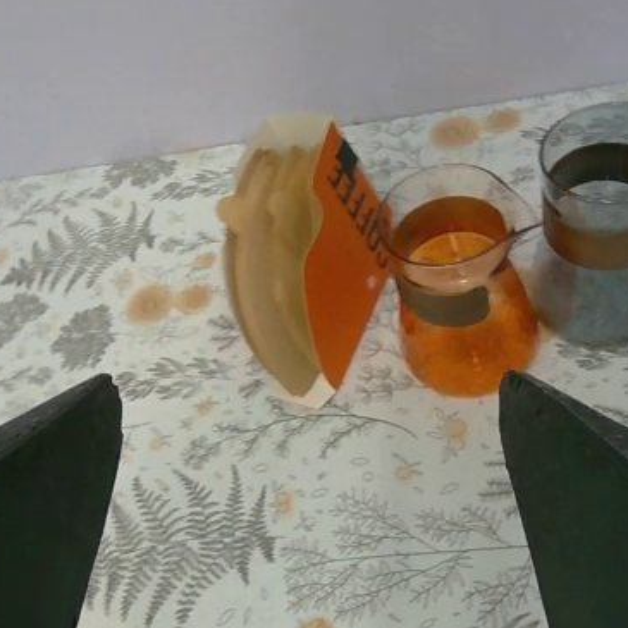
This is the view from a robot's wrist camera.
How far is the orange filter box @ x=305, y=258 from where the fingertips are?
26.3 cm
